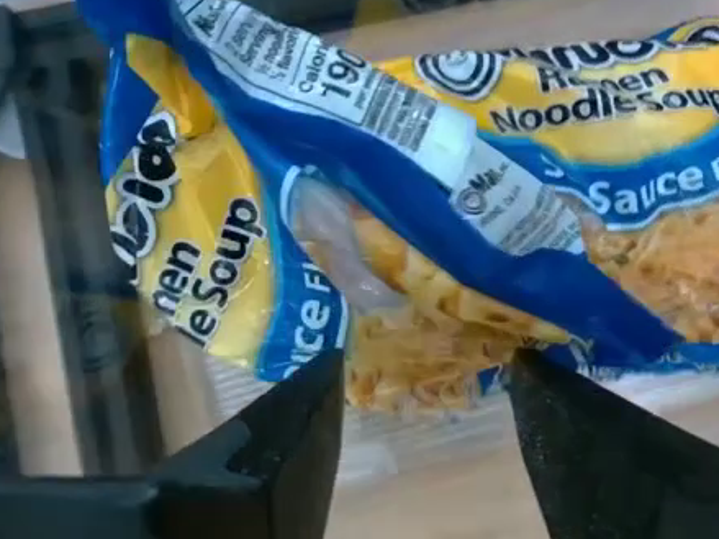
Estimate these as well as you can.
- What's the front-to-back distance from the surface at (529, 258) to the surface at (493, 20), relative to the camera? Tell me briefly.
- 96 mm.
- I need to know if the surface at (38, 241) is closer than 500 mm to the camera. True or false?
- true
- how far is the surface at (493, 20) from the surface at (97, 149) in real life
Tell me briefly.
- About 151 mm.
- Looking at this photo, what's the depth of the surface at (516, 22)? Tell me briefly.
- 191 mm or so.
